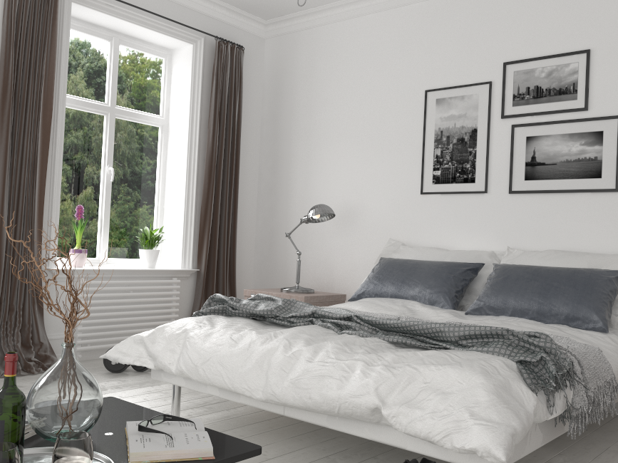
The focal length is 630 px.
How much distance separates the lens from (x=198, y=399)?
12.1 feet

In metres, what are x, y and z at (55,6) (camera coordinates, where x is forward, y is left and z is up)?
(4.41, 1.75, 1.56)

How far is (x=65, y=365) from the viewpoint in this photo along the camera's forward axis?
6.10 feet

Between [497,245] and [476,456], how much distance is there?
2583 millimetres

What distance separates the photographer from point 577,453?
297cm

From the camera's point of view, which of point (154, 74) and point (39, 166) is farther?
point (154, 74)

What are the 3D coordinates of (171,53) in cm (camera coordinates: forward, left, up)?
(565, 122, 159)

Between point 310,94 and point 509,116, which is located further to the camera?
point 310,94

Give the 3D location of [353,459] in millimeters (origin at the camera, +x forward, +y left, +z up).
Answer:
(2759, -193, -995)

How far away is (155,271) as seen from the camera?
5102 millimetres

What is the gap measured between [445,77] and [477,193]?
945mm

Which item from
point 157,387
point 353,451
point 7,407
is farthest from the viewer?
point 157,387

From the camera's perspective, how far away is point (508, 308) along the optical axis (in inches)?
144

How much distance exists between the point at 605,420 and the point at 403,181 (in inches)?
88.4

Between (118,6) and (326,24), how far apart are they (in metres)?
1.77

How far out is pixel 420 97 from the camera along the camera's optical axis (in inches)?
194

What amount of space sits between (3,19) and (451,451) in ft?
12.7

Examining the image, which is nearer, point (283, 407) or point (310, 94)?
point (283, 407)

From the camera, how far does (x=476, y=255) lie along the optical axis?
4341 mm

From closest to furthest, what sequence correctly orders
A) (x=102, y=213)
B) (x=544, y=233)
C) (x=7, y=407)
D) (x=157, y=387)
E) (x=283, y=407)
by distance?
(x=7, y=407) < (x=283, y=407) < (x=157, y=387) < (x=544, y=233) < (x=102, y=213)

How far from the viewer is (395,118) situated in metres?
5.07

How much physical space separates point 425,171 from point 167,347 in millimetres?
2596

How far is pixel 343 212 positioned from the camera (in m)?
5.36
